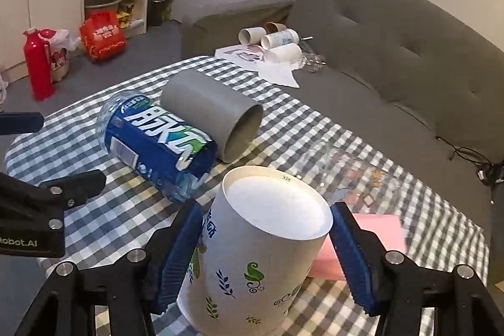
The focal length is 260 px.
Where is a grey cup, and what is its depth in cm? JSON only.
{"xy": [213, 107], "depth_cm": 24.3}
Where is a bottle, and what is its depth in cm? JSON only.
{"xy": [173, 154], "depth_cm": 19.0}
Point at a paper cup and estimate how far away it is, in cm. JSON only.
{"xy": [266, 224], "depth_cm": 9.1}
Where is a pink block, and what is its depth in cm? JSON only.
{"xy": [386, 226], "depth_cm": 18.8}
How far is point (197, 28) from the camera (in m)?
0.832
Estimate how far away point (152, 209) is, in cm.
21.6
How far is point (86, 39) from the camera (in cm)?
115.6
